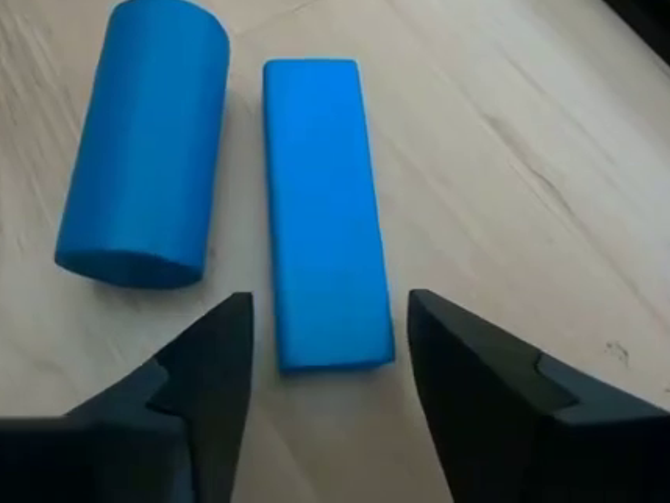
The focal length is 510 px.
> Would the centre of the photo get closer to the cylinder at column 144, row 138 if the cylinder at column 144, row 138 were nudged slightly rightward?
yes
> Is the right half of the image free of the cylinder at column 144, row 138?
yes
